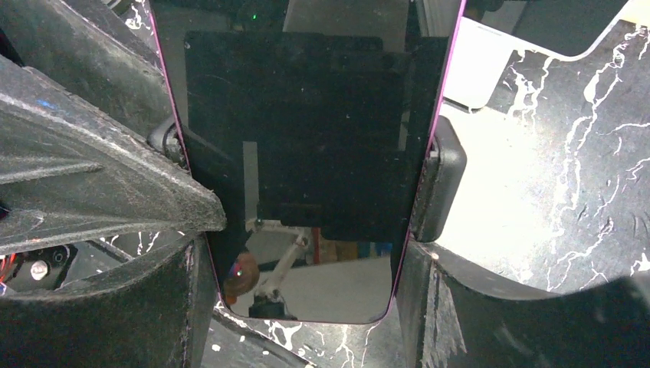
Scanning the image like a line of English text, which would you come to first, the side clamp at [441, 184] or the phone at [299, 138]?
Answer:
The phone
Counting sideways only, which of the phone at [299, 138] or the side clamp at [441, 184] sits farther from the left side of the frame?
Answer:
The side clamp
